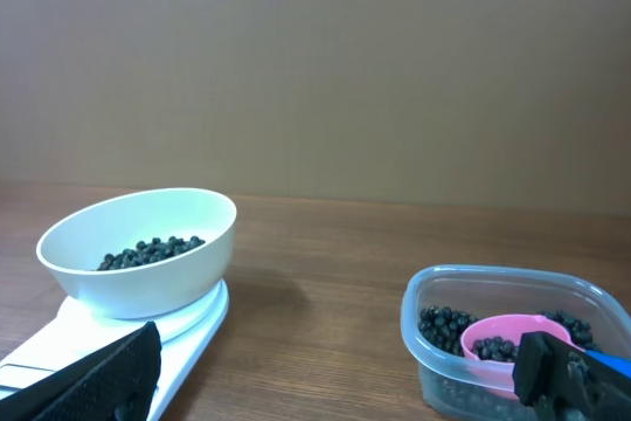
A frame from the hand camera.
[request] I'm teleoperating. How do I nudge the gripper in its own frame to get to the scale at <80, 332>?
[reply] 22.7 cm left; 15.7 cm down; 17.4 cm forward.
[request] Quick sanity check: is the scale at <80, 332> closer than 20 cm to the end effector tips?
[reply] No.
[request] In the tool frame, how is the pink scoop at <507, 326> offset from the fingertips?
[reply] 13.0 cm right; 14.0 cm down; 16.6 cm forward.
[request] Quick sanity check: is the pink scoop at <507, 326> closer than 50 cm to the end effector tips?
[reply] Yes.
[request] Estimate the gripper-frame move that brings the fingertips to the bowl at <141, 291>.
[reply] 16.0 cm left; 11.0 cm down; 16.9 cm forward.
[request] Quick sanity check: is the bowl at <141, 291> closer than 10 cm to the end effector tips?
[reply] No.
